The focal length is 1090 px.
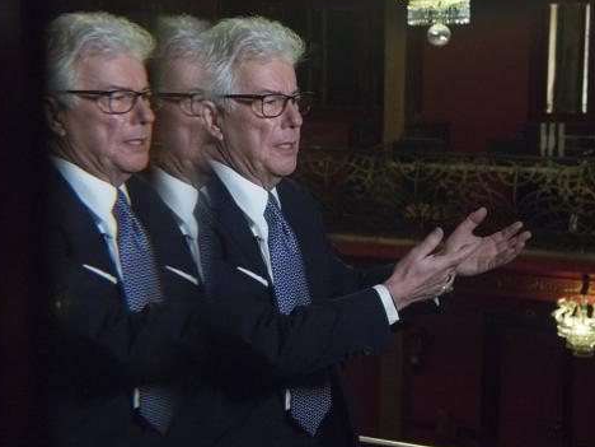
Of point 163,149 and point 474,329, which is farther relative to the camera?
point 474,329

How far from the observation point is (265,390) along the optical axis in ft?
5.72

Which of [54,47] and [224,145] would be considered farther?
[224,145]

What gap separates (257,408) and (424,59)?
7.48 metres

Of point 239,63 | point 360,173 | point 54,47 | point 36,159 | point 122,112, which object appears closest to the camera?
point 36,159

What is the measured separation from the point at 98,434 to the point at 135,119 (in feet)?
1.37

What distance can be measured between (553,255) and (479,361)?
158cm

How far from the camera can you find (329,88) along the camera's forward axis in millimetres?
9235

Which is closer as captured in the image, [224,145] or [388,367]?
[224,145]

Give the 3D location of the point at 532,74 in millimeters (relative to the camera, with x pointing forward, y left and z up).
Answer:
(8718, -1872, 1187)

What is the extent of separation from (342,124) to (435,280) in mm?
7562

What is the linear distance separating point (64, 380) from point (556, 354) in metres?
7.60

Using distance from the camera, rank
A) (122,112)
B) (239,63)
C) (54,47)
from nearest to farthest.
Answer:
(54,47), (122,112), (239,63)

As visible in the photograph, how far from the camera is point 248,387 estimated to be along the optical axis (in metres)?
1.71

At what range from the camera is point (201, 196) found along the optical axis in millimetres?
1608

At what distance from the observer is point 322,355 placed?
167cm

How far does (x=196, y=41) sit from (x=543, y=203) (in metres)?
6.41

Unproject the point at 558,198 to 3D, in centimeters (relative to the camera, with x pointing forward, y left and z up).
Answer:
(752, -180, 18)

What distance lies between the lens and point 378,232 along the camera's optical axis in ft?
25.0

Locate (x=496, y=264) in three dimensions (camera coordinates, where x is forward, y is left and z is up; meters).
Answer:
(1.98, -0.36, -0.07)

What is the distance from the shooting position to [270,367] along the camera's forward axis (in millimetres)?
1660

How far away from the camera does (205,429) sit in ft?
5.41

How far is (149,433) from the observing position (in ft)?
4.94
